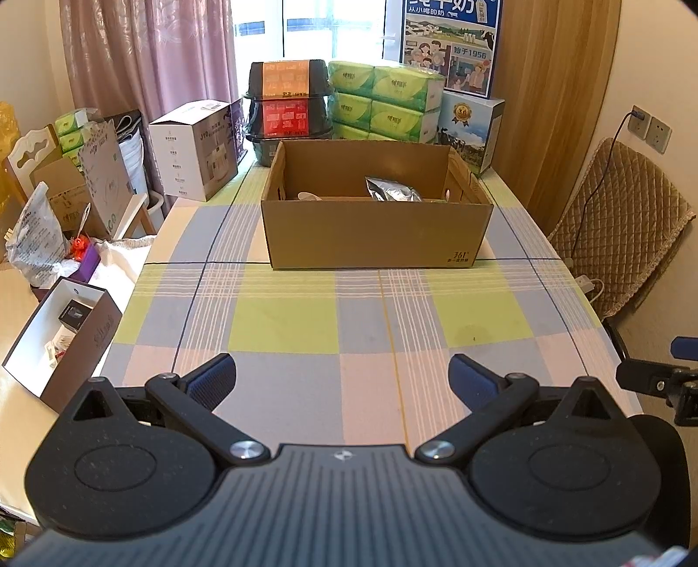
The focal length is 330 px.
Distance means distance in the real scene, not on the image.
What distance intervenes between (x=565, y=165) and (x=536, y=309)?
69.3 cm

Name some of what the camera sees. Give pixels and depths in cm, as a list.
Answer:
- milk carton (469, 127): 64.4 cm
- silver pouch (393, 192): 55.4 cm
- table (284, 323): 43.3 cm
- white carton (194, 148): 56.2 cm

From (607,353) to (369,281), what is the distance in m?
0.430

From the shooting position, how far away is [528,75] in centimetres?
67.9

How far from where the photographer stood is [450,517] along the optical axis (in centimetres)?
4.0

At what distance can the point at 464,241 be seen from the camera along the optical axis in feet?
1.555

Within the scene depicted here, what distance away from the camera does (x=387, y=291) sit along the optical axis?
0.486 metres

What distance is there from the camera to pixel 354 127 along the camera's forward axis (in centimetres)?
71.8

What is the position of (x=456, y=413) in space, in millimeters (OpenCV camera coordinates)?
(126, 167, 353)

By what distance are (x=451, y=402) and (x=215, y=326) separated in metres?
0.326

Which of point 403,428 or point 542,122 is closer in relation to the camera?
point 403,428

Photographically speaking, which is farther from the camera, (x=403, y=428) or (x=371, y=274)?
(x=371, y=274)

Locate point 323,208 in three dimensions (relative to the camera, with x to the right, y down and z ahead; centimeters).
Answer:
(-3.9, -9.0, 43.2)

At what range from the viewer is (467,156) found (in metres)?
0.692

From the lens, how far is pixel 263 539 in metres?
0.036

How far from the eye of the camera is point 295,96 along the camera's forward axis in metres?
0.629

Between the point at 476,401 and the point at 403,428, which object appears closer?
the point at 476,401

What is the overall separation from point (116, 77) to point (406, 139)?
1.506 metres
